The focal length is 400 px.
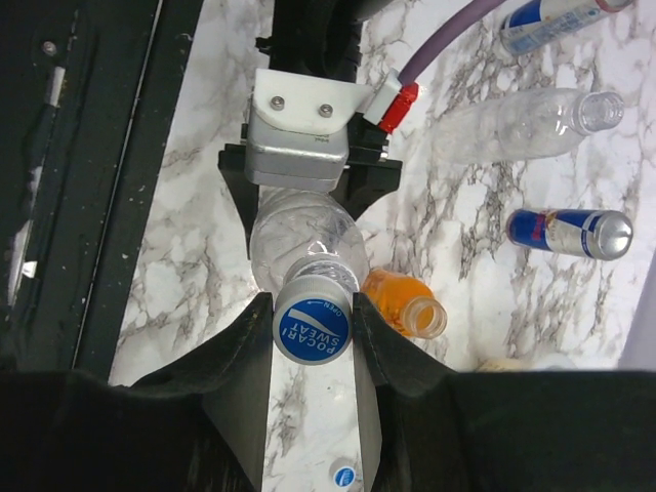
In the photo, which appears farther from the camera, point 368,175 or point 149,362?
point 149,362

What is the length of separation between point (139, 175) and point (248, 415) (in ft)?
1.249

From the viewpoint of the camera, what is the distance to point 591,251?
413mm

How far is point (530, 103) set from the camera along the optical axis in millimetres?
337

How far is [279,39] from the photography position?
0.777 feet

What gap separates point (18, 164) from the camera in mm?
367

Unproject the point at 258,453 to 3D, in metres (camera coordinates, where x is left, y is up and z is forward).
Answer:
(0.018, -0.051, 0.099)

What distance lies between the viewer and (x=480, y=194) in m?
0.513

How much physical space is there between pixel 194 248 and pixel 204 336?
97mm

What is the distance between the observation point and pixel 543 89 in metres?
0.337

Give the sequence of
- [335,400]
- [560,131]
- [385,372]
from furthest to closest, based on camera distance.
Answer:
[335,400]
[560,131]
[385,372]

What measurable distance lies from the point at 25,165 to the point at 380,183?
1.126 feet

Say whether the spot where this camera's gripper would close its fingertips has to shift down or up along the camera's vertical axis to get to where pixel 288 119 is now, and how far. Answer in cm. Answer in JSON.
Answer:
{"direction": "up", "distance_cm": 7.2}

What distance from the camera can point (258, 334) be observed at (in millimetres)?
102

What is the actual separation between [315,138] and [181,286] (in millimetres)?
312

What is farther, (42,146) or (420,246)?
(420,246)

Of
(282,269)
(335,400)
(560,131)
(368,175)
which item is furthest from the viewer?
(335,400)

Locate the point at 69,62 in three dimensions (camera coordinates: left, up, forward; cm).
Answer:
(24.3, 17.3, 37.0)

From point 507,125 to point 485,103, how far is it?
0.057 metres

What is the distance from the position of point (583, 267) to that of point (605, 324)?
0.105m

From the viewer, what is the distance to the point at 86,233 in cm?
39.4

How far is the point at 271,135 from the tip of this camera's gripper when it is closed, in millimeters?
68

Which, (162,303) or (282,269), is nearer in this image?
(282,269)

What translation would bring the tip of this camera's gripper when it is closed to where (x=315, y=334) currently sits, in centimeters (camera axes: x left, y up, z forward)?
(-0.1, -1.0, -1.1)

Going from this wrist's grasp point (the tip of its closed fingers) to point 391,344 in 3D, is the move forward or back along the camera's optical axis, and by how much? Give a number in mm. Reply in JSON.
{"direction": "back", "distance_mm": 56}

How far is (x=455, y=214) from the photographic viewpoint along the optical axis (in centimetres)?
50.6

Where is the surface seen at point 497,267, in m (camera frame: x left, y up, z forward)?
(-0.222, -0.025, 0.534)
